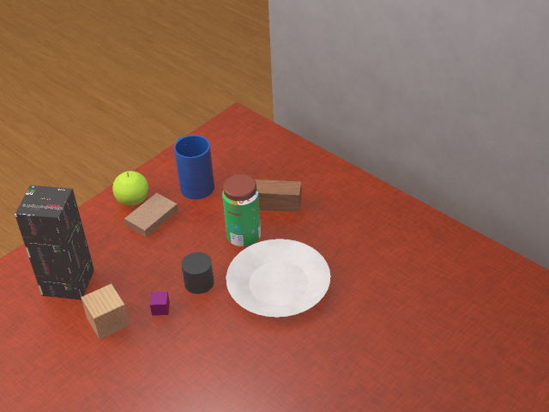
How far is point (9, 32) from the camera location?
3799 mm

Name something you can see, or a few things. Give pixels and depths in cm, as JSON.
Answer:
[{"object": "cube", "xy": [105, 311], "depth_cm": 142.1}, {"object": "mug", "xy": [194, 168], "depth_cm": 163.6}]

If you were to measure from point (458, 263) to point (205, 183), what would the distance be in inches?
19.61

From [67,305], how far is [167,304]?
0.18 metres

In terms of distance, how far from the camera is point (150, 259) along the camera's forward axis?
1.58 m

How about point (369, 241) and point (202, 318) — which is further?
point (369, 241)

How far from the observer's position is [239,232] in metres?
1.56

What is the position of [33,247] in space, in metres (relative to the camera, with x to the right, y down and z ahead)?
(-0.397, 0.069, 1.436)

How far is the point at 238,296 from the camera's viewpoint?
1484mm

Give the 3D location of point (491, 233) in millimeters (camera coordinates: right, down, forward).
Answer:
(440, 57, 1767)

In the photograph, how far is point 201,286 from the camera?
150.1 centimetres

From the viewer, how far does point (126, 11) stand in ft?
12.76

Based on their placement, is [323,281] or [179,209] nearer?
[323,281]

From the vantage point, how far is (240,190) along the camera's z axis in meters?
1.51

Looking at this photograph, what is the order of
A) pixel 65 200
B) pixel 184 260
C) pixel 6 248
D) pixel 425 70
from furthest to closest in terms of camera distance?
pixel 6 248
pixel 425 70
pixel 184 260
pixel 65 200

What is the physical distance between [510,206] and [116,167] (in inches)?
69.21

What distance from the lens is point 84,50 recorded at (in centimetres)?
367.4

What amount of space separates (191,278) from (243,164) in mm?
353
